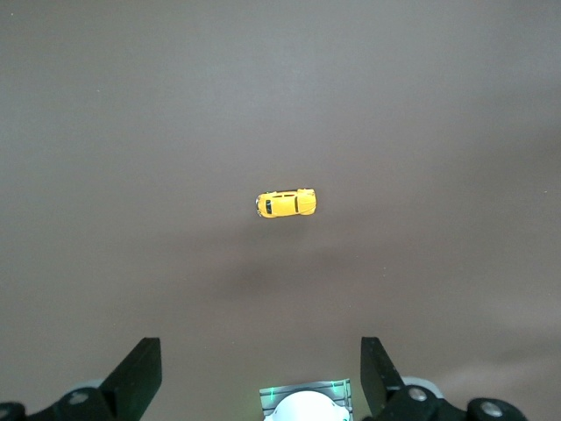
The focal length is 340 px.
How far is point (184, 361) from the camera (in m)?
0.700
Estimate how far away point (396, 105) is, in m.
0.603
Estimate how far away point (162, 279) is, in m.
0.659
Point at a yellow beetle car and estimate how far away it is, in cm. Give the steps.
Pixel: (287, 202)
Endpoints: (256, 205), (315, 200)
Size in the image = √((315 − 256)² + (205 − 200)²) = 59 px
Real size ≈ 10.8 cm
Distance from the camera = focal length × real size / size in the image = 340 × 10.8 / 59 = 62.2 cm
